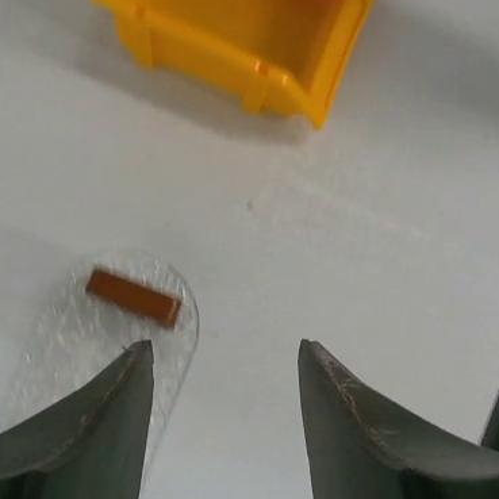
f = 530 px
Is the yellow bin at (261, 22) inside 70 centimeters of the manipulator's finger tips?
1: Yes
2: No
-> 1: Yes
